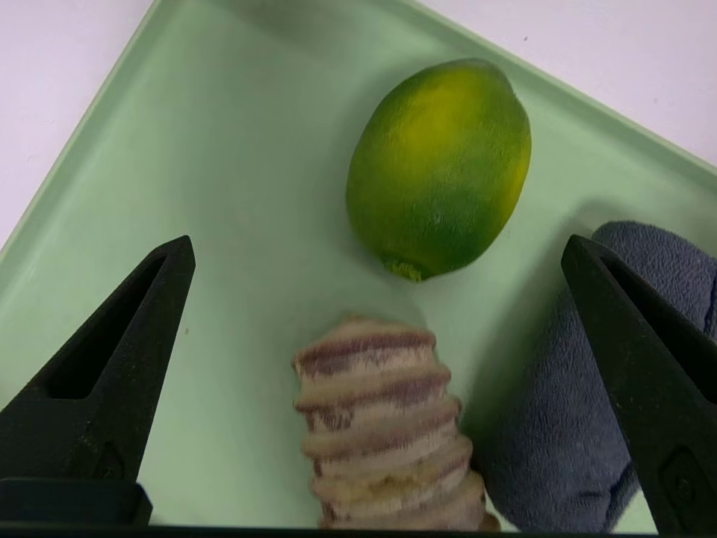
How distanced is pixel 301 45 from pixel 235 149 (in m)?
0.06

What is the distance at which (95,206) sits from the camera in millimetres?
223

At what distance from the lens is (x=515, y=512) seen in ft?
0.56

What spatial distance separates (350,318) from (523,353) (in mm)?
79

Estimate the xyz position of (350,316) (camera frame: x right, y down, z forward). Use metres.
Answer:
(-0.004, 0.021, 0.214)

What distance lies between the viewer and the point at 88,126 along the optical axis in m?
0.22

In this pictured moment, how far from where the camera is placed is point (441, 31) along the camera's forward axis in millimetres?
226

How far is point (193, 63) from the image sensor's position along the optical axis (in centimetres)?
22.8

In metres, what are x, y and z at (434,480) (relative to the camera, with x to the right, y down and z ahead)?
(0.027, 0.076, 0.176)

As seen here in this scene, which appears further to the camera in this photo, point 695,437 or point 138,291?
point 138,291

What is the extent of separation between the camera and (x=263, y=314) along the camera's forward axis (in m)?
0.22

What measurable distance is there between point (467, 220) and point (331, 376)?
0.248 feet

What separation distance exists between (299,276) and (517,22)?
15.8 centimetres

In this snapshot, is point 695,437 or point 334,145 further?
point 334,145

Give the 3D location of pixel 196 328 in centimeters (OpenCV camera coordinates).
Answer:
(-7.5, 2.7, 21.9)

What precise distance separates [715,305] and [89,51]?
0.961 ft

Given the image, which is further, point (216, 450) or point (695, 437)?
point (216, 450)

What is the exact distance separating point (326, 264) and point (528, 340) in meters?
0.10

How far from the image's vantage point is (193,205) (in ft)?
0.73

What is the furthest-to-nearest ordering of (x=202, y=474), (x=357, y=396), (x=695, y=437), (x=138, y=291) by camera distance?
(x=202, y=474), (x=357, y=396), (x=138, y=291), (x=695, y=437)

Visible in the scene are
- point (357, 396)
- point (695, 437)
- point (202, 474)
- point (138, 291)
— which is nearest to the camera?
point (695, 437)

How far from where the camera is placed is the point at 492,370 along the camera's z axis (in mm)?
219

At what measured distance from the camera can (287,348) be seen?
0.22 meters
